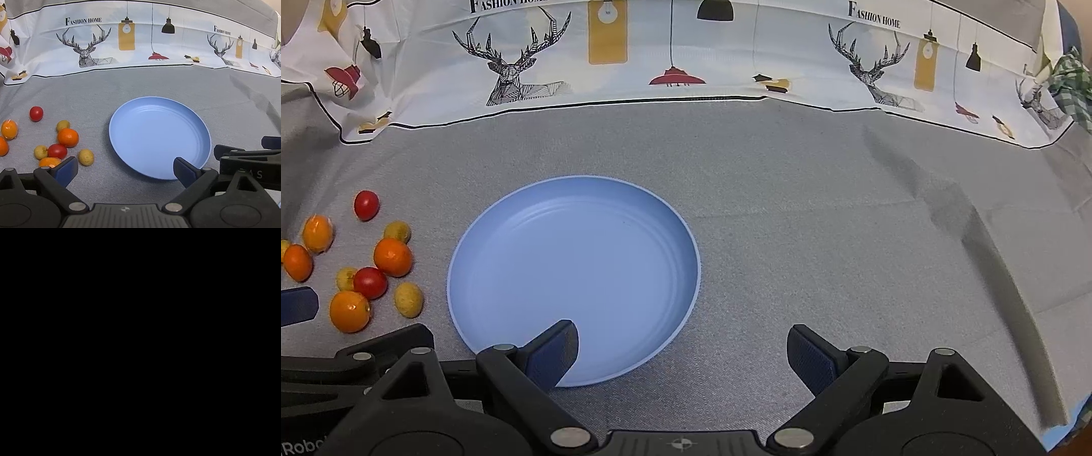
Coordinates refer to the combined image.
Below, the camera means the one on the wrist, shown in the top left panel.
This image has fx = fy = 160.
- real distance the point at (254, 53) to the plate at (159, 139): 0.915 meters.
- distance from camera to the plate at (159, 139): 0.320 meters.
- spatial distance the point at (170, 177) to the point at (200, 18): 0.660 meters.
